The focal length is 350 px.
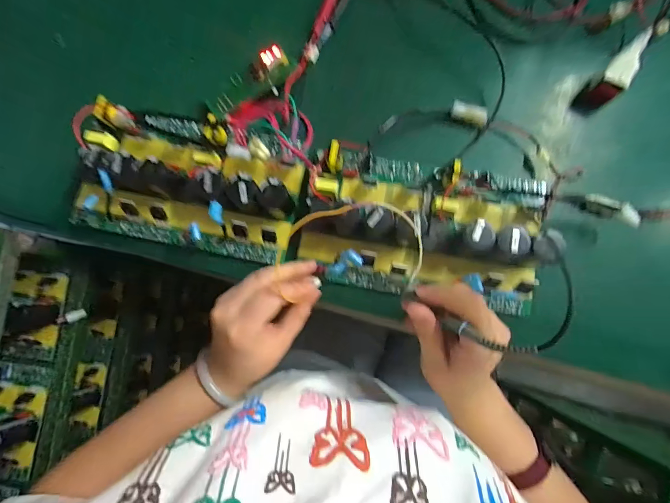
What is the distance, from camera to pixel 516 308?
0.355 m

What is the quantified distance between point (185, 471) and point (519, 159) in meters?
0.404

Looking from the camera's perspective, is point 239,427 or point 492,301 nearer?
point 239,427

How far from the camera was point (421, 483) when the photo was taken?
23.8 cm

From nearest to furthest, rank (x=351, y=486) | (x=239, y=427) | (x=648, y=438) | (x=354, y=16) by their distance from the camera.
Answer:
(x=351, y=486) < (x=239, y=427) < (x=354, y=16) < (x=648, y=438)

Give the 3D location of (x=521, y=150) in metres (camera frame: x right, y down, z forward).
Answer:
(0.197, -0.107, 0.370)

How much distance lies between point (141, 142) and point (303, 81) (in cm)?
19.7

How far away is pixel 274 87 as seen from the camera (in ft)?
1.243

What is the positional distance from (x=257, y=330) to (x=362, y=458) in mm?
121

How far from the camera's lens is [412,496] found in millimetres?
229

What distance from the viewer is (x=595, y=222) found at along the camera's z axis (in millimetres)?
379

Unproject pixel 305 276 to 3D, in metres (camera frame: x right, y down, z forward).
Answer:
(-0.027, 0.022, 0.312)

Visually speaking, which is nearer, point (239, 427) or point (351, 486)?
point (351, 486)

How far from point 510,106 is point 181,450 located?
18.22 inches

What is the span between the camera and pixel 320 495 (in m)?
0.215

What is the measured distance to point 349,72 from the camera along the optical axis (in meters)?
0.399

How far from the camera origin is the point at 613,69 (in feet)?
1.129

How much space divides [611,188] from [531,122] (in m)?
0.157

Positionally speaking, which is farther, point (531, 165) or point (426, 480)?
point (531, 165)

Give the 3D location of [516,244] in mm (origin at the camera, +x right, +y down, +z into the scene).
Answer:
(162, -6, 312)

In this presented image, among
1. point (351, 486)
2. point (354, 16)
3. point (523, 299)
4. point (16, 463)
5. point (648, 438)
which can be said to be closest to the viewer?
point (351, 486)

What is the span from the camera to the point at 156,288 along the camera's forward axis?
702 millimetres

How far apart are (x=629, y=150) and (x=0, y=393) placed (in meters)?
0.868
